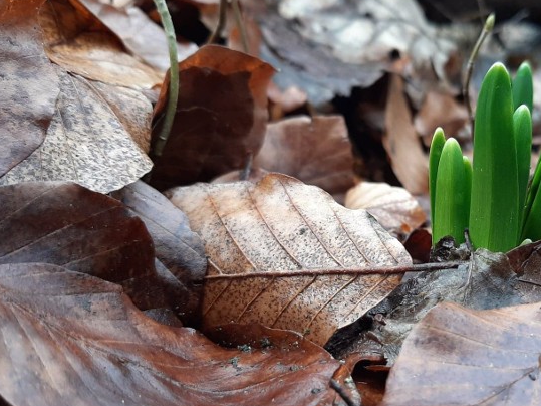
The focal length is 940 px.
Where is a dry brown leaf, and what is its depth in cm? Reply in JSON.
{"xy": [288, 246], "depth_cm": 26.2}
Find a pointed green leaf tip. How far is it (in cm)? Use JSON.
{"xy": [495, 166], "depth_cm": 24.9}
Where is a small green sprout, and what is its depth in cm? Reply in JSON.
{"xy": [511, 162], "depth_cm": 24.9}
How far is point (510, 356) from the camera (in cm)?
22.1
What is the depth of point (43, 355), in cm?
20.2
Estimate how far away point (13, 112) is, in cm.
23.5
